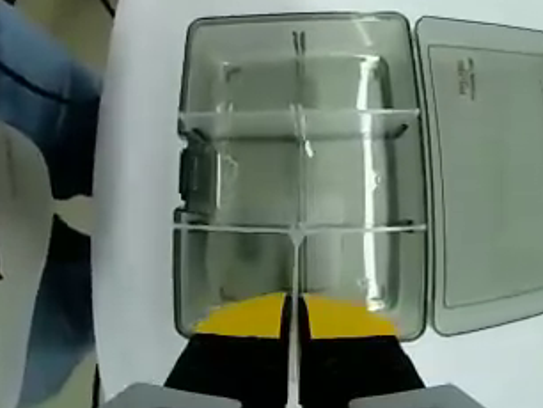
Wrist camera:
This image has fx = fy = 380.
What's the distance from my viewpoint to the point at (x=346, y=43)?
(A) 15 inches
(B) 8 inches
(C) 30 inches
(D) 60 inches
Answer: B
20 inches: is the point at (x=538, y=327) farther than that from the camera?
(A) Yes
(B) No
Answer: B
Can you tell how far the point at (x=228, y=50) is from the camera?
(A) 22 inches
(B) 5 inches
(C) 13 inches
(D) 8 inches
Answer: D
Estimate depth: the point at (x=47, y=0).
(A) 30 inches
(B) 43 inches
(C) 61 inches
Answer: B
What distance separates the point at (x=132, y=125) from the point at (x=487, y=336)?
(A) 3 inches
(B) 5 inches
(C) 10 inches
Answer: C
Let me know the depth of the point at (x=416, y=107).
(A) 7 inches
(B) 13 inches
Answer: A
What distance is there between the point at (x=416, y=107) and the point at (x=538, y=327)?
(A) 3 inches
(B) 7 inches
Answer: B
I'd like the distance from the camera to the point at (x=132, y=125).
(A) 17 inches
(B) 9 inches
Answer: B
